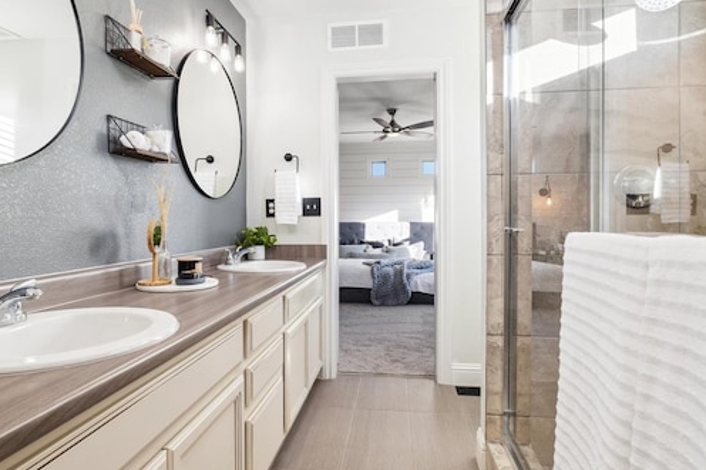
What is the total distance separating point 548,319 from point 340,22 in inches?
95.1

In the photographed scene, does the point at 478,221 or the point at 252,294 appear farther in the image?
the point at 478,221

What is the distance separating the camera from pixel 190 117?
2.14m

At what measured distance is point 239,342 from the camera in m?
1.30

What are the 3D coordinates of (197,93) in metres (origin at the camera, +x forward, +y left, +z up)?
(2.20, 0.86, 0.78)

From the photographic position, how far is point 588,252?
88 centimetres

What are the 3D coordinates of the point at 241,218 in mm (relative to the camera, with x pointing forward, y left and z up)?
(2913, 807, 122)

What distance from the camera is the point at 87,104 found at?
4.55 ft

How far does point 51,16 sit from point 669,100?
2.12 m

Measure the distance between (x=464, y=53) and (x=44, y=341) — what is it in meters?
2.80

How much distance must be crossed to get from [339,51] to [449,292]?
6.14 ft

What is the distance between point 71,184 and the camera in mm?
1322

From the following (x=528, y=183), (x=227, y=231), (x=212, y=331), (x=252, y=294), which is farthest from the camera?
(x=227, y=231)

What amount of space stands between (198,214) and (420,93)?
3510 mm

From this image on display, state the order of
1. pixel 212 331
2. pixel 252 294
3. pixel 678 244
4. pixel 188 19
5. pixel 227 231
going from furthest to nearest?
pixel 227 231
pixel 188 19
pixel 252 294
pixel 212 331
pixel 678 244

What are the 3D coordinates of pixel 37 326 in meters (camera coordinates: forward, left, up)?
(0.99, 0.78, -0.22)

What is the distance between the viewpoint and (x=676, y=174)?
4.98 ft

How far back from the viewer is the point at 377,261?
17.5 ft

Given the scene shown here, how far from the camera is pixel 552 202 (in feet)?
5.26

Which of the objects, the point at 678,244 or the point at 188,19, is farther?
the point at 188,19

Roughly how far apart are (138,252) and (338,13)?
2177mm

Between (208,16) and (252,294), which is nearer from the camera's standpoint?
(252,294)

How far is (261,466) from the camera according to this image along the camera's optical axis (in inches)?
59.5
